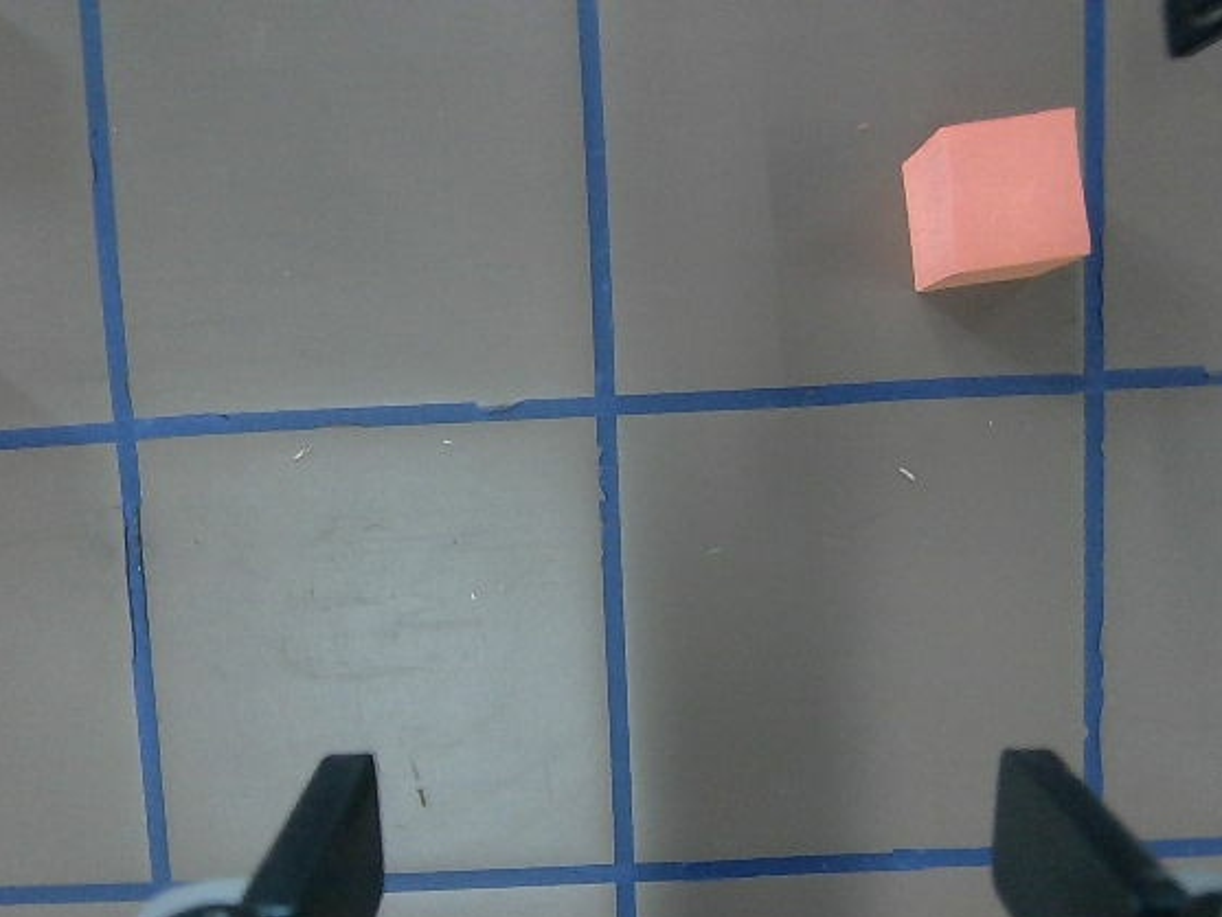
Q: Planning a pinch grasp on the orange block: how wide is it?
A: About 7.6 centimetres.
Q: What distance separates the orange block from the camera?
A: Looks like 43.6 centimetres.
